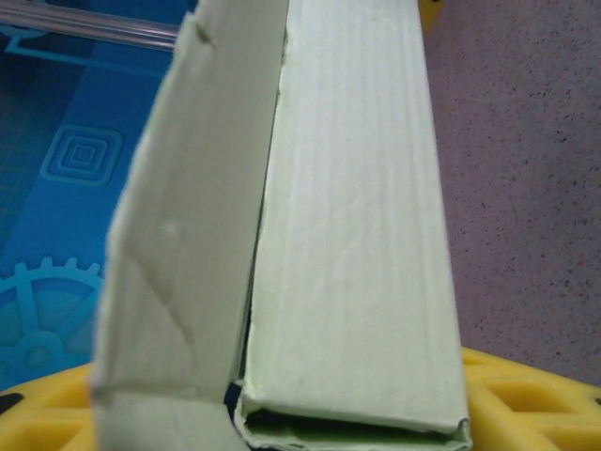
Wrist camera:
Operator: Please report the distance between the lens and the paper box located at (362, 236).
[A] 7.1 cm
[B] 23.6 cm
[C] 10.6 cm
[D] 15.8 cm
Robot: [A] 7.1 cm
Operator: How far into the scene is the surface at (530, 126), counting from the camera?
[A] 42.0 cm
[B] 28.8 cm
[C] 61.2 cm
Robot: [B] 28.8 cm
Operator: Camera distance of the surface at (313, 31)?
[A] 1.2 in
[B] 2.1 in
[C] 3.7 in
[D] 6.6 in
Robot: [C] 3.7 in
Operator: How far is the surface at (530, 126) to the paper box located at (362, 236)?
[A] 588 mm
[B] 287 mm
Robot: [B] 287 mm
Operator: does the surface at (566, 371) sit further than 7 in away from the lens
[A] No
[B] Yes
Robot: [B] Yes
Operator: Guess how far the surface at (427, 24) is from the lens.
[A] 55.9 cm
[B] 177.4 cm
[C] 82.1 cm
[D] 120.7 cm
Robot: [A] 55.9 cm
